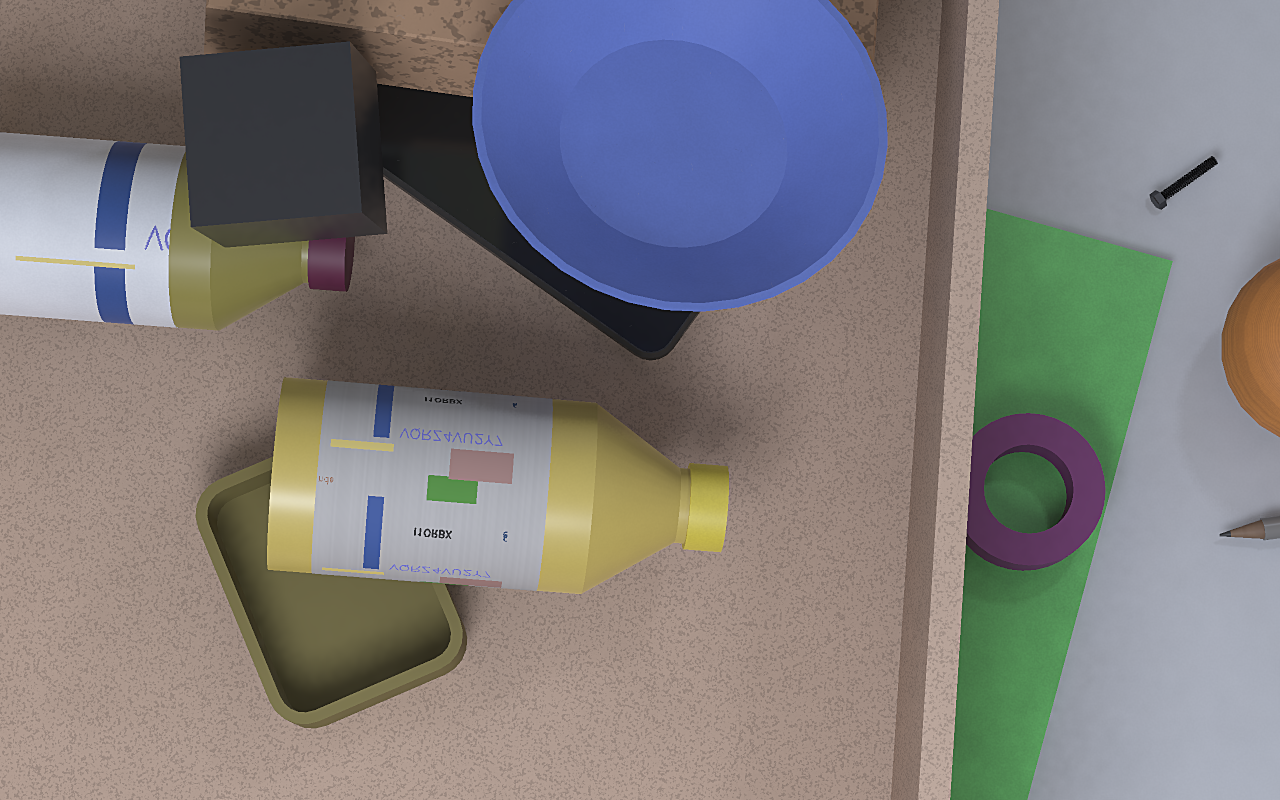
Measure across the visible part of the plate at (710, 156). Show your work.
Real size ≈ 13.7 cm
Edge pixels: (478, 156), (885, 156)
Apparent size = 885 − 478 = 407 px
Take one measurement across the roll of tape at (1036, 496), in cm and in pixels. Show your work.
Real size ≈ 5.6 cm
Edge pixels: (1032, 569), (1041, 414)
Apparent size = √((1041 − 1032)² + (569 − 414)²) = 155 px
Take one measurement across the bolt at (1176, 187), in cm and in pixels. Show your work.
Real size ≈ 2.8 cm
Edge pixels: (1153, 203), (1216, 161)
Apparent size = √((1216 − 1153)² + (203 − 161)²) = 76 px
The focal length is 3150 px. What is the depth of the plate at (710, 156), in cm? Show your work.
Distance from the camera = focal length × real size / apparent size = 3150 × 13.7 / 407 = 106.0 cm
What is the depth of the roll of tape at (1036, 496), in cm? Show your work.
Distance from the camera = focal length × real size / apparent size = 3150 × 5.6 / 155 = 113.8 cm
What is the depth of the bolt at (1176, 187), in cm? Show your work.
Distance from the camera = focal length × real size / apparent size = 3150 × 2.8 / 76 = 116.1 cm
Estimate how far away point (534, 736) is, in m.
1.129
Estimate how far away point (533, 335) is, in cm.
115.1
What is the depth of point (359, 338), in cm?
115.1
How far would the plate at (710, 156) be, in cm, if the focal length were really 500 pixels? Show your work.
Distance from the camera = focal length × real size / apparent size = 500 × 13.7 / 407 = 16.8 cm
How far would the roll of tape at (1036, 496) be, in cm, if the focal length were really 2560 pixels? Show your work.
Distance from the camera = focal length × real size / apparent size = 2560 × 5.6 / 155 = 92.5 cm
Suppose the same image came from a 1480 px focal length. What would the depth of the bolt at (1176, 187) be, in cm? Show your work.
Distance from the camera = focal length × real size / apparent size = 1480 × 2.8 / 76 = 54.5 cm
